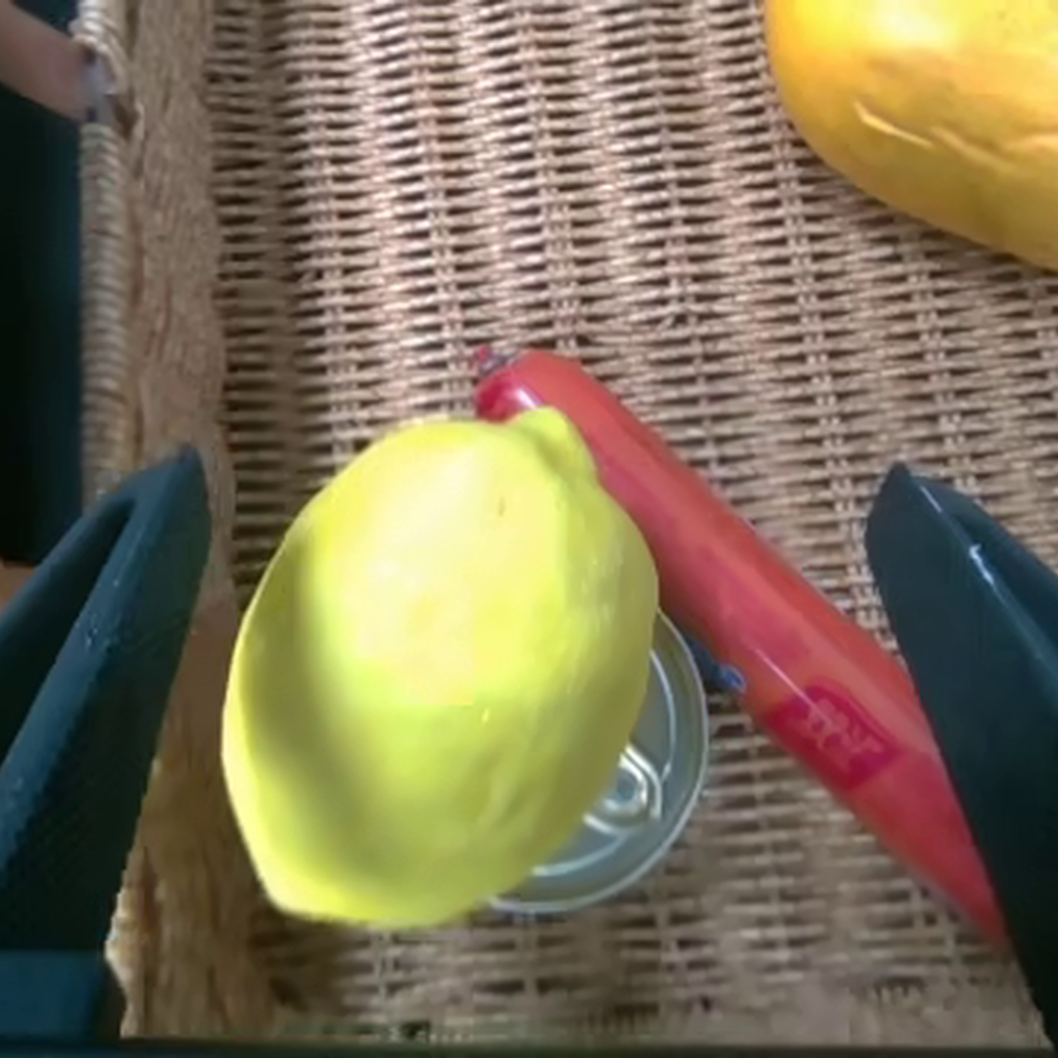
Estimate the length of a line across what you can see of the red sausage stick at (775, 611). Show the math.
Physical size ≈ 2.4 cm
Opposite edges: (724, 665), (805, 580)
Size in the image = √((805 − 724)² + (665 − 580)²) = 117 px
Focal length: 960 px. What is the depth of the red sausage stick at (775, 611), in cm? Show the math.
Depth = focal length × physical size ÷ size in the image = 960 × 2.4 ÷ 117 = 19.7 cm
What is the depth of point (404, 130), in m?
0.250
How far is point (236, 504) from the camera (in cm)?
23.3
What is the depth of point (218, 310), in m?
0.239
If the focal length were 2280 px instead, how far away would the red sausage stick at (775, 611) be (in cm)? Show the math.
Depth = focal length × physical size ÷ size in the image = 2280 × 2.4 ÷ 117 = 46.8 cm
